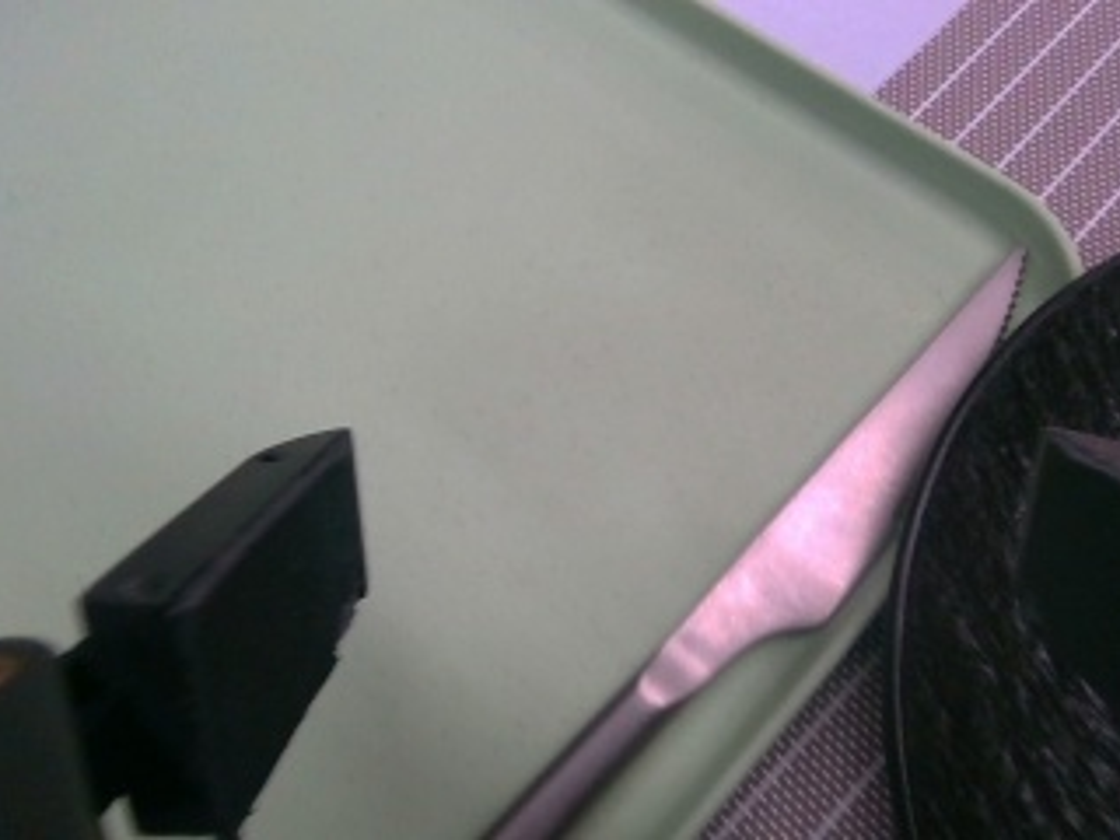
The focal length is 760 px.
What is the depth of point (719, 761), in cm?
14.2
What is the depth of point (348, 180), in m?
0.199
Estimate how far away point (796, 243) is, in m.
0.181
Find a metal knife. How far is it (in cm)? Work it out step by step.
Position in the image: (831, 526)
Endpoints: (752, 544), (830, 614)
Apparent size = sqrt((830 - 752)^2 + (614 - 544)^2) = 105 px
Actual size: about 2.0 cm
Depth = focal length * actual size / apparent size = 760 * 2.0 / 105 = 14.5 cm
